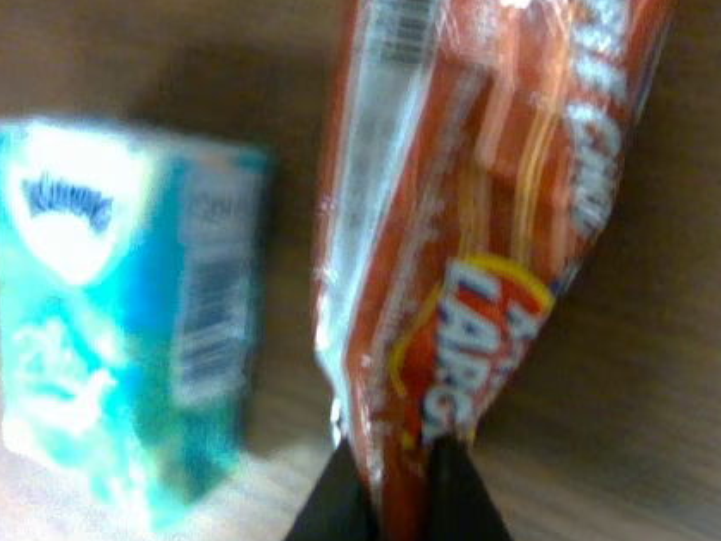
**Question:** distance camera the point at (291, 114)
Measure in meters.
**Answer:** 0.113 meters

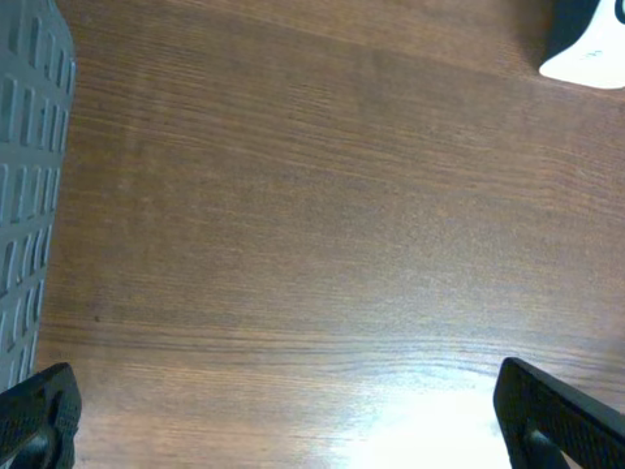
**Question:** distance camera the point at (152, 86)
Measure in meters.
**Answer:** 0.316 meters

